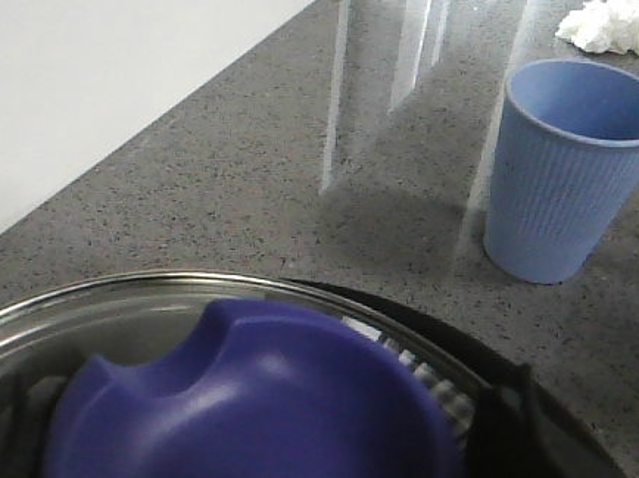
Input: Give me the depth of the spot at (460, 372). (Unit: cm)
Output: 14.8
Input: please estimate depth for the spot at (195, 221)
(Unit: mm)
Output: 437
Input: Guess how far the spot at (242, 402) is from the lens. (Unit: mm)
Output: 104
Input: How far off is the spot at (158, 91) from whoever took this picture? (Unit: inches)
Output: 20.0
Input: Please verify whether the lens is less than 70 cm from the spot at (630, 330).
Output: Yes
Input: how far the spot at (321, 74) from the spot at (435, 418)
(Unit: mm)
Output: 504
